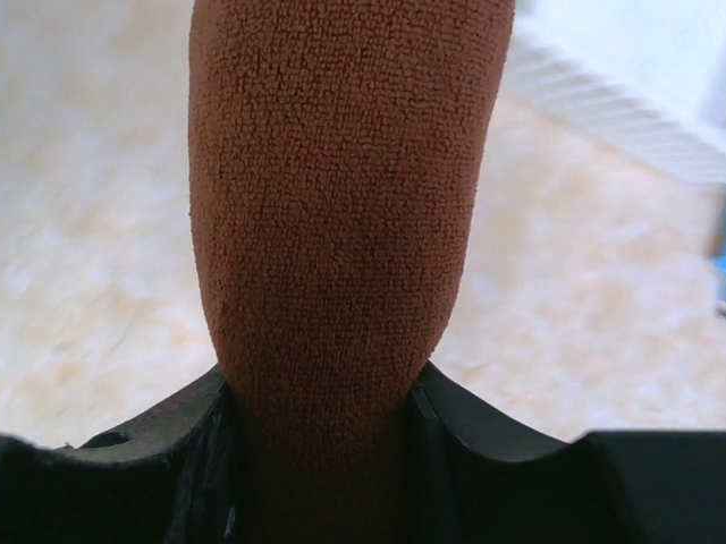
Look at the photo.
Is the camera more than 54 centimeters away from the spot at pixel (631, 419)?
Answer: no
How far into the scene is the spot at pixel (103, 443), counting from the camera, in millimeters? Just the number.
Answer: 68
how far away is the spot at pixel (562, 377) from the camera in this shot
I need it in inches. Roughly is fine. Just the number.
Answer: 14
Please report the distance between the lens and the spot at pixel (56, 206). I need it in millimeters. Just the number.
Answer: 240
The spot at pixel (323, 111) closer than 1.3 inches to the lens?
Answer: no
